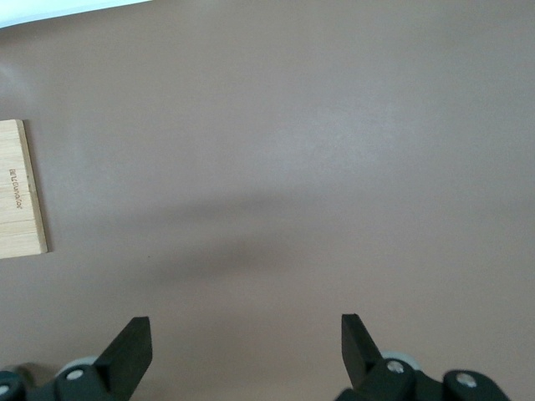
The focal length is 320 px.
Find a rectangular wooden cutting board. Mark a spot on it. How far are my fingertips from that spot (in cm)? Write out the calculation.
Where the fingertips would meet: pixel (248, 319), depth: about 16.4 cm
Rectangular wooden cutting board: pixel (21, 223), depth: about 56.2 cm
Forward = object depth - fingertip depth = 56.2 - 16.4 = 39.8 cm
Right of the fingertips: about -42.5 cm
Down from the fingertips: about -2.2 cm
Straight-line distance = sqrt(forward^2 + right^2 + down^2) = sqrt(39.8^2 + (-42.5)^2 + (-2.2)^2) = 58.3 cm
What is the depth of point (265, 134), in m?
0.541
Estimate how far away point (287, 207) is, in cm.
55.3
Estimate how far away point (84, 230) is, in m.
0.576
